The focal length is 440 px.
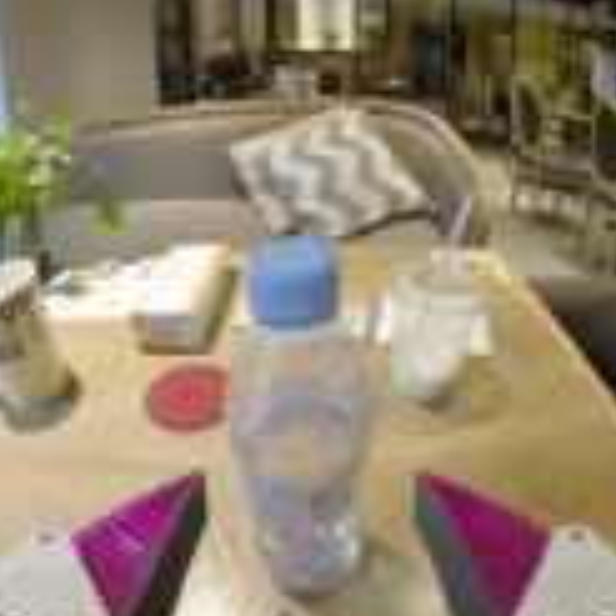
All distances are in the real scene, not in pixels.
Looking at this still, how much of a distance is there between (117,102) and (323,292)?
301.0 centimetres

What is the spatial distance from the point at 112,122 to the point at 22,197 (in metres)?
1.17

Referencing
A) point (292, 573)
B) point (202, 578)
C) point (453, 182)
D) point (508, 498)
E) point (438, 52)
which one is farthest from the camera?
point (438, 52)

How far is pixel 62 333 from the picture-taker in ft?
1.59

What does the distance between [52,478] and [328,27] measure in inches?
207.22

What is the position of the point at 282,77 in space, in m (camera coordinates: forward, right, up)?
(3.556, -0.230, 2.076)

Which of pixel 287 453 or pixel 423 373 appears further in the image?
pixel 423 373

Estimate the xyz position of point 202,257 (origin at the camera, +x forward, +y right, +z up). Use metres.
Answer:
(0.527, -0.130, 0.062)

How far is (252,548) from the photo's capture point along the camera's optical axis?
267 millimetres

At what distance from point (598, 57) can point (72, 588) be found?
7.21 m

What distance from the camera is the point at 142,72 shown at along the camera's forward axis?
9.207 ft

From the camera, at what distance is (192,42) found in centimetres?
387.5

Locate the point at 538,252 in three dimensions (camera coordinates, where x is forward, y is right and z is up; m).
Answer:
(2.347, 1.374, 0.333)

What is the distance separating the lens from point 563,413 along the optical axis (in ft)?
1.18

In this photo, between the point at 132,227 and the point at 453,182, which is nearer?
the point at 453,182

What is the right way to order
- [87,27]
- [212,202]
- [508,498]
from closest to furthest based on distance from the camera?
[508,498] < [212,202] < [87,27]

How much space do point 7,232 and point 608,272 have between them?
2549 millimetres

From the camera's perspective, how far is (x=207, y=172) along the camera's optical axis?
1.48 m

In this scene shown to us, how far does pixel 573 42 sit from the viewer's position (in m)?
4.58

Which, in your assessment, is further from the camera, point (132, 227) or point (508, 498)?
point (132, 227)

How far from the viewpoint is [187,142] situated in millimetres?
1446

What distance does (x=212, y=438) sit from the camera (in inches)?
13.96

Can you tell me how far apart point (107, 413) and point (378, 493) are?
0.837ft
